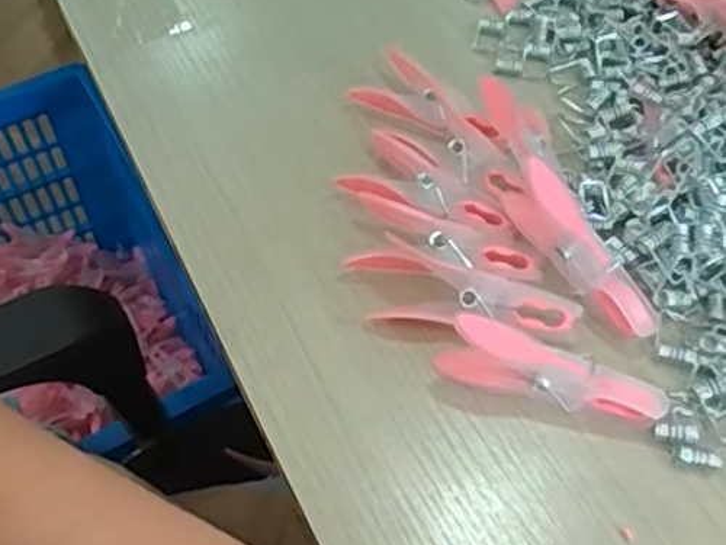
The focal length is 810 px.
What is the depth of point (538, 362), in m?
0.283
